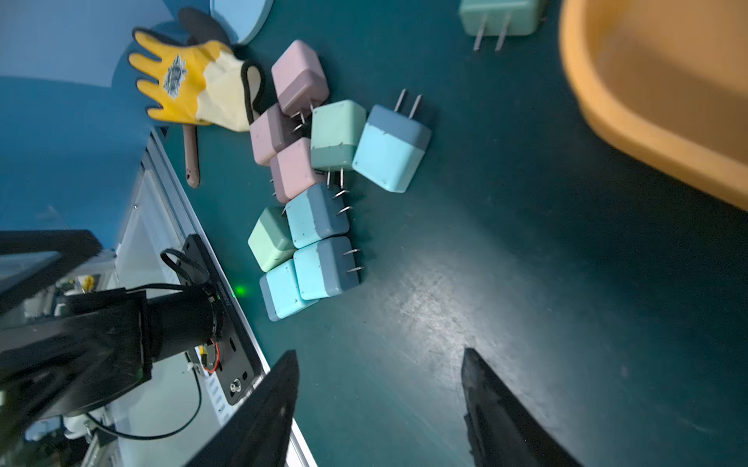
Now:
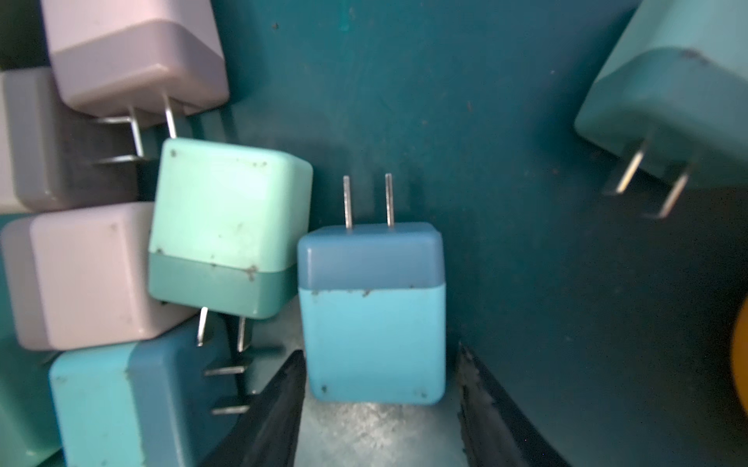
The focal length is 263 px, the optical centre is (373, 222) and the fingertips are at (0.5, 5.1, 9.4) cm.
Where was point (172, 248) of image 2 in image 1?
[317, 145]
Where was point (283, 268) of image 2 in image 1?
[352, 142]
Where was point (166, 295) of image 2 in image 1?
[316, 164]
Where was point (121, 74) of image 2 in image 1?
[295, 94]
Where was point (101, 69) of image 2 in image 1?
[290, 95]
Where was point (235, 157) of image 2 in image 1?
[332, 106]
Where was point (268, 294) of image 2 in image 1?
[348, 153]
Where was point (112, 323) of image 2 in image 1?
[301, 179]
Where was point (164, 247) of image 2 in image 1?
[315, 145]
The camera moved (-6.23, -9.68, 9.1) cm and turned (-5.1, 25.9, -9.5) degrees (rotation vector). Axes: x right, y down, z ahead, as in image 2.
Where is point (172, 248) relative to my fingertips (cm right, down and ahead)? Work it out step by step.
In image 1: (317, 145)
Lens distortion: small, but non-square pixels can throw off triangulation
Depth by eye ≈ 7.7 cm
Right of the camera = (x - centre x) · depth / focal length = (172 - 373) · 7.7 / 263 = -5.9 cm
Down from the camera = (y - centre y) · depth / focal length = (248 - 222) · 7.7 / 263 = 0.8 cm
Offset = (right, down, depth) - fingertips = (-5.9, 0.8, 7.7) - (0.5, 5.1, 9.4) = (-6.4, -4.3, -1.7) cm
Between the fingers? no
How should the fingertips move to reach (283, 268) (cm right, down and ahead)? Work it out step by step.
In image 1: (352, 142)
Lens distortion: small, but non-square pixels can throw off triangulation
Depth by eye ≈ 7.9 cm
Right of the camera = (x - centre x) · depth / focal length = (283 - 373) · 7.9 / 263 = -2.7 cm
Down from the camera = (y - centre y) · depth / focal length = (268 - 222) · 7.9 / 263 = 1.4 cm
Offset = (right, down, depth) - fingertips = (-2.7, 1.4, 7.9) - (0.5, 5.1, 9.4) = (-3.2, -3.7, -1.5) cm
Between the fingers? no
